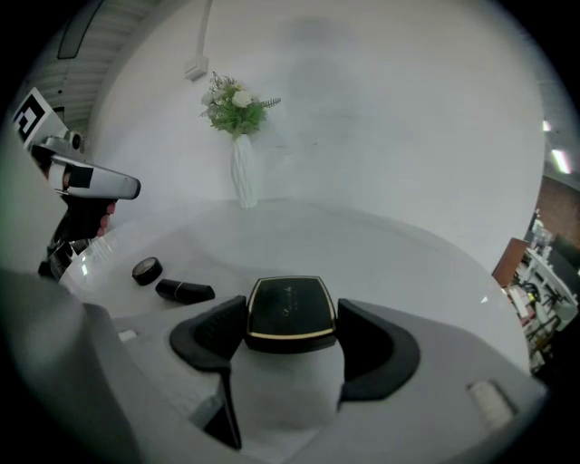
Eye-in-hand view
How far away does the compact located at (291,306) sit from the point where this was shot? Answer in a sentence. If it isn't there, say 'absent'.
Measured from the camera, the compact located at (291,306) is 10.6 centimetres away.
